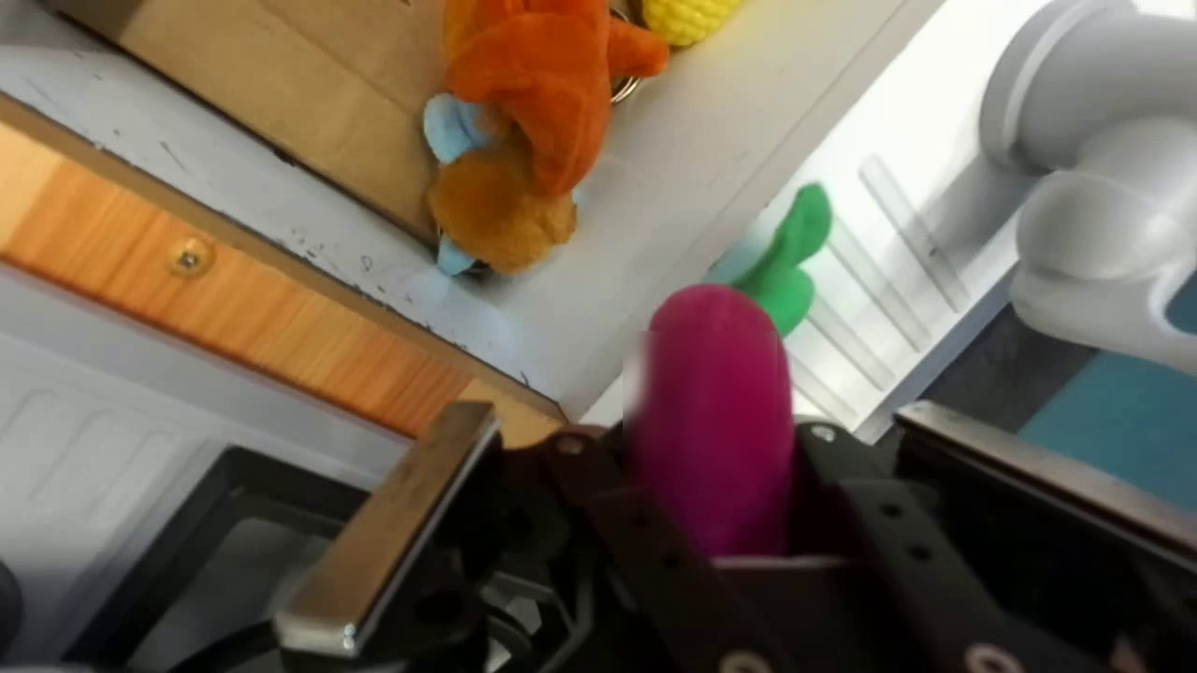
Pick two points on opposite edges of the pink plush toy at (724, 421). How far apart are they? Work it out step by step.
Actual span ~ 3.0 cm
Endpoints: (633, 421), (792, 421)
Apparent span = 792 - 633 = 159 px
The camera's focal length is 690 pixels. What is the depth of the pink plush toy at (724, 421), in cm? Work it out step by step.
Depth = focal length * actual span / apparent span = 690 * 3.0 / 159 = 13.0 cm
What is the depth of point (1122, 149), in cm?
16.1
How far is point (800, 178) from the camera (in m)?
0.180
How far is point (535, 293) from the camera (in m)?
0.232
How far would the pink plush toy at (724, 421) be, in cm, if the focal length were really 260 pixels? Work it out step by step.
Depth = focal length * actual span / apparent span = 260 * 3.0 / 159 = 4.9 cm
